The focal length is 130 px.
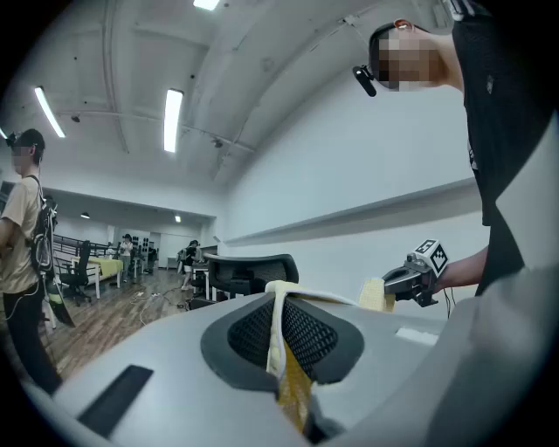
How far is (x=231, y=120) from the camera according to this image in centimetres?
184.6

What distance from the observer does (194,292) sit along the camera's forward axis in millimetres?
3058

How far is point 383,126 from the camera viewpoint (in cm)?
69.0

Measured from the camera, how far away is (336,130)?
1012 mm

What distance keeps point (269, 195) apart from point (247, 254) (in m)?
1.232

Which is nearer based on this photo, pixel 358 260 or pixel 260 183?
pixel 358 260

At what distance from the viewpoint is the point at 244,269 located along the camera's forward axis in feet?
1.288

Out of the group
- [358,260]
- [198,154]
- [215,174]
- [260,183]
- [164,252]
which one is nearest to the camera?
[358,260]

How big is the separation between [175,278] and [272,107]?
610.1 centimetres

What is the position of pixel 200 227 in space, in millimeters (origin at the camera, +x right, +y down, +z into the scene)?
(-3552, 128, 5410)

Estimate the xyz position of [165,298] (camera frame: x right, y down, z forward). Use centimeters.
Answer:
(-289.8, 187.2, 247.2)

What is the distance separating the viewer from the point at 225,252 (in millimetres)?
3273

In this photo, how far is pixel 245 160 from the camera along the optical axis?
8.614 feet

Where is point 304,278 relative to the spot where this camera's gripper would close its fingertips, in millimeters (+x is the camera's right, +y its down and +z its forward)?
(251, 521, 1212)

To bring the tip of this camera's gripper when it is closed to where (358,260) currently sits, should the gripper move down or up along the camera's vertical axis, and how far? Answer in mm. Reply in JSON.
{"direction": "down", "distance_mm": 233}

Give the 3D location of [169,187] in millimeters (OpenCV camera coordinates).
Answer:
(-2740, -926, 2649)

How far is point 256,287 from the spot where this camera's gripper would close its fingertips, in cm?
32.4

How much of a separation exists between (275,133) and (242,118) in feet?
2.177

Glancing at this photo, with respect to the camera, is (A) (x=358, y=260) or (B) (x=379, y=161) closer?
(B) (x=379, y=161)

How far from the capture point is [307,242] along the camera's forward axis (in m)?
1.365

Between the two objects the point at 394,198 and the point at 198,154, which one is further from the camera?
the point at 198,154

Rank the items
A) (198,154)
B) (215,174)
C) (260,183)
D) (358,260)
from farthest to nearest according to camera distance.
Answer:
(215,174) → (198,154) → (260,183) → (358,260)

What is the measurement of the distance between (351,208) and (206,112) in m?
2.541

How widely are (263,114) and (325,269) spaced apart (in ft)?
7.220

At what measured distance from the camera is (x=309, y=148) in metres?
1.259

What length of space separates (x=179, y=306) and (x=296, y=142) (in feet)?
12.164

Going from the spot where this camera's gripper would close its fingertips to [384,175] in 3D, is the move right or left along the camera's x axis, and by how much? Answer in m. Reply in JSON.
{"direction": "right", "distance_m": 0.686}
